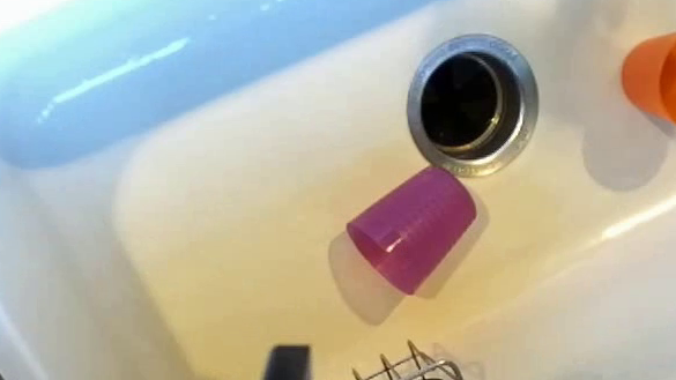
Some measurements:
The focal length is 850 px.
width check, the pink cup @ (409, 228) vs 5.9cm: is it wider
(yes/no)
yes
